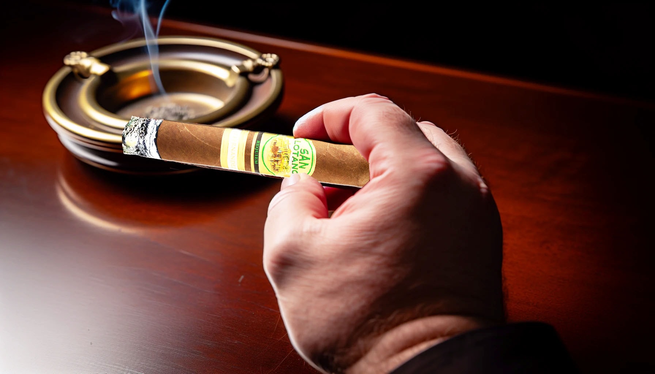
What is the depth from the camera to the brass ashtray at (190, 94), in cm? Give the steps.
Opposite edges: (42, 100), (281, 100)
Physical span parallel to the image plane: about 14.2 cm
Span in pixels = 281 - 42 = 239 px
Focal length: about 900 px
Distance = focal length * physical span / span in pixels = 900 * 14.2 / 239 = 53.5 cm
